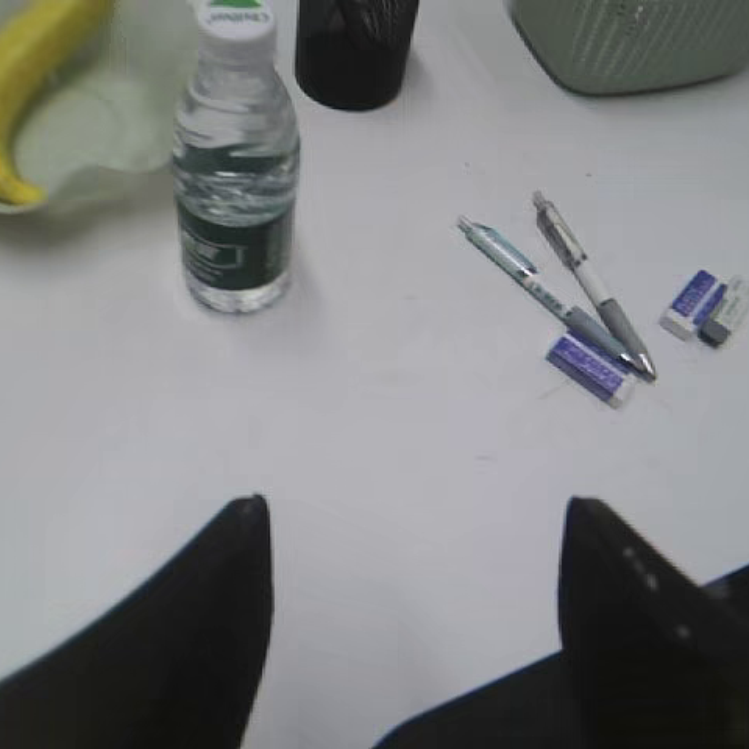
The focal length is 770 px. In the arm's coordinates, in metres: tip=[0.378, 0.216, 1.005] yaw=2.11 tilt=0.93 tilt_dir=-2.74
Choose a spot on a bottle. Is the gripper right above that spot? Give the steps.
Bottle: at (236, 152)
Where the gripper would land: (296, 726)
Gap right in the image: about -0.052 m
Gap up in the image: about 0.208 m
Image right, in the arm's axes = (cos(yaw), sin(yaw)) = (cos(2.11), sin(2.11)) = (-0.513, 0.858)
Image up, in the arm's axes = (-sin(yaw), cos(yaw)) = (-0.858, -0.513)
Move = gap right * image right + gap up * image up = -0.052 * (-0.513, 0.858) + 0.208 * (-0.858, -0.513) = (-0.152, -0.151) m
Target = tip + move = (0.378, 0.216) + (-0.152, -0.151) = (0.226, 0.065) m
Length of the move = sqrt((-0.152)^2 + (-0.151)^2) = 0.214 m
Lined up (within 0.02 m)? 0.214 >= 0.02, so no
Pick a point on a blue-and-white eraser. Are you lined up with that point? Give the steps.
Blue-and-white eraser: at (579, 359)
Where the gripper would land: (296, 726)
Gap right in the image: about 0.142 m
Gap up in the image: about 0.189 m
Image right, in the arm's axes = (cos(yaw), sin(yaw)) = (cos(2.11), sin(2.11)) = (-0.513, 0.858)
Image up, in the arm's axes = (-sin(yaw), cos(yaw)) = (-0.858, -0.513)
Move = gap right * image right + gap up * image up = 0.142 * (-0.513, 0.858) + 0.189 * (-0.858, -0.513) = (-0.235, 0.025) m
Target = tip + move = (0.378, 0.216) + (-0.235, 0.025) = (0.143, 0.241) m
Length of the move = sqrt((-0.235)^2 + 0.025^2) = 0.236 m
Lined up (within 0.02 m)? 0.236 >= 0.02, so no
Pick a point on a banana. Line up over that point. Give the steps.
Banana: at (0, 81)
Where the gripper would land: (296, 726)
Gap right in the image: about -0.197 m
Gap up in the image: about 0.324 m
Image right, in the arm's axes = (cos(yaw), sin(yaw)) = (cos(2.11), sin(2.11)) = (-0.513, 0.858)
Image up, in the arm's axes = (-sin(yaw), cos(yaw)) = (-0.858, -0.513)
Move = gap right * image right + gap up * image up = -0.197 * (-0.513, 0.858) + 0.324 * (-0.858, -0.513) = (-0.177, -0.335) m
Target = tip + move = (0.378, 0.216) + (-0.177, -0.335) = (0.201, -0.119) m
Length of the move = sqrt((-0.177)^2 + (-0.335)^2) = 0.379 m
Lined up before moving (within 0.02 m)? 0.379 >= 0.02, so no
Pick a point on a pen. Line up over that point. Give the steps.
Pen: at (551, 225)
Where the gripper would land: (296, 726)
Gap right in the image: about 0.137 m
Gap up in the image: about 0.290 m
Image right, in the arm's axes = (cos(yaw), sin(yaw)) = (cos(2.11), sin(2.11)) = (-0.513, 0.858)
Image up, in the arm's axes = (-sin(yaw), cos(yaw)) = (-0.858, -0.513)
Move = gap right * image right + gap up * image up = 0.137 * (-0.513, 0.858) + 0.290 * (-0.858, -0.513) = (-0.319, -0.031) m
Target = tip + move = (0.378, 0.216) + (-0.319, -0.031) = (0.059, 0.185) m
Length of the move = sqrt((-0.319)^2 + (-0.031)^2) = 0.321 m
Lined up before moving (within 0.02 m)? 0.321 >= 0.02, so no
